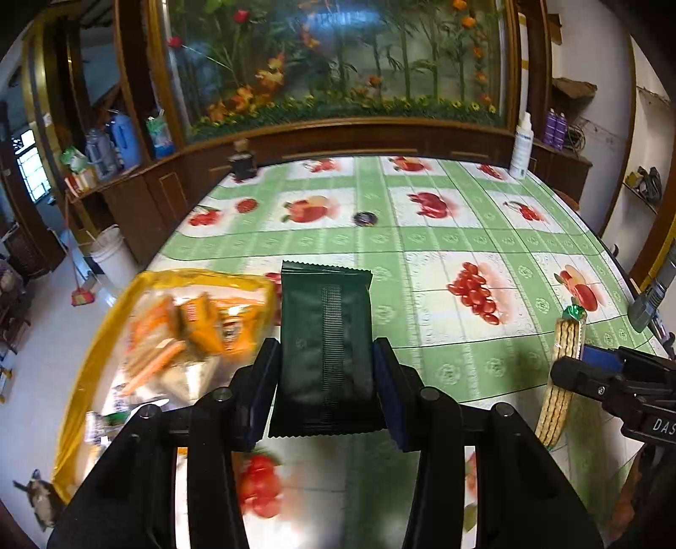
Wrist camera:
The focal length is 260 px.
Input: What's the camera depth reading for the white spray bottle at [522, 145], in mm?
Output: 415
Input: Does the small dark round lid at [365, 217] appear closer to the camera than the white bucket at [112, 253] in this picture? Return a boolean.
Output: true
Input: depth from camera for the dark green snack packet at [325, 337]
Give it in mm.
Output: 117
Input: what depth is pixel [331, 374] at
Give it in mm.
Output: 106
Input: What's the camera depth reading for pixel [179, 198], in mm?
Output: 1278
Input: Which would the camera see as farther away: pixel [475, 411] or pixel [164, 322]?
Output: pixel [164, 322]
